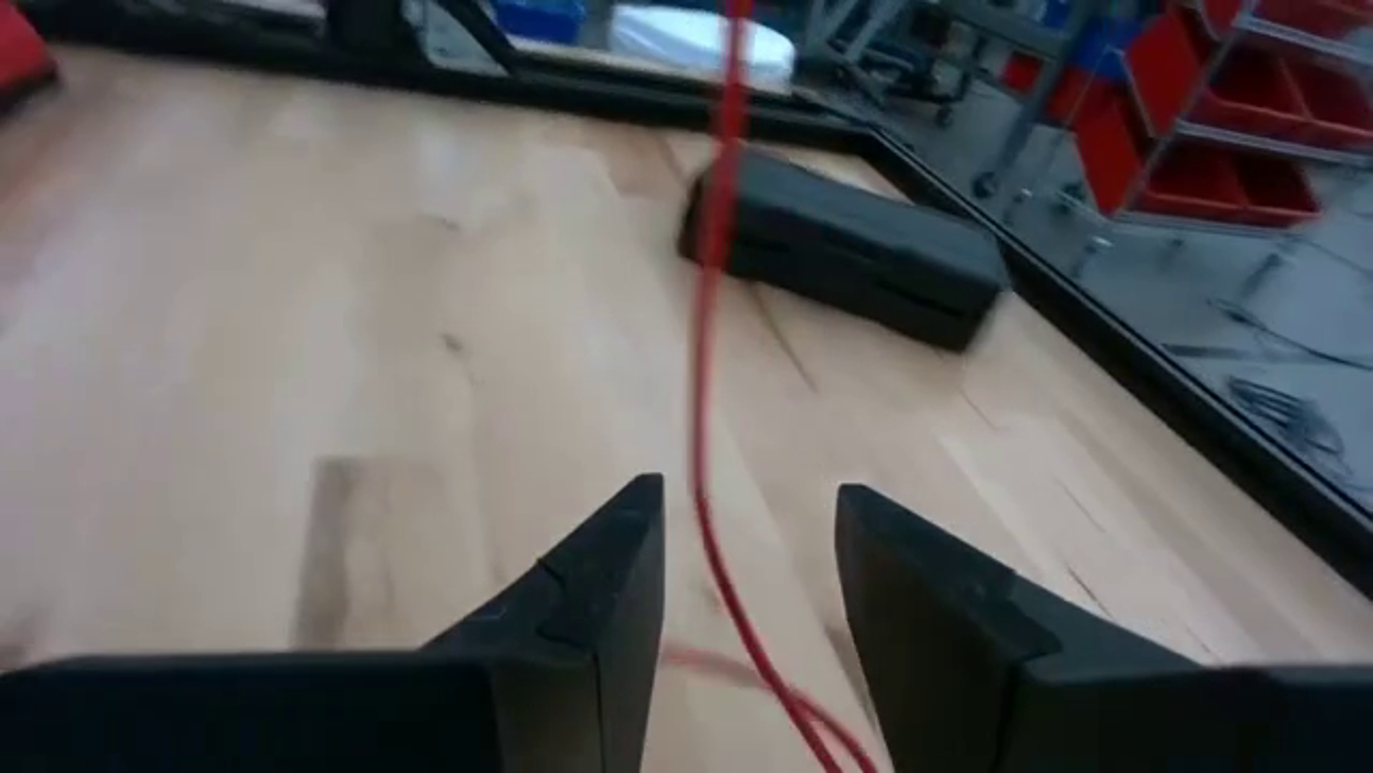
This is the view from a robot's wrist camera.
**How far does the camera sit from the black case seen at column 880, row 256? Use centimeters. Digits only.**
32.1

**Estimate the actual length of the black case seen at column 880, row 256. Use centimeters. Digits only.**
12.4

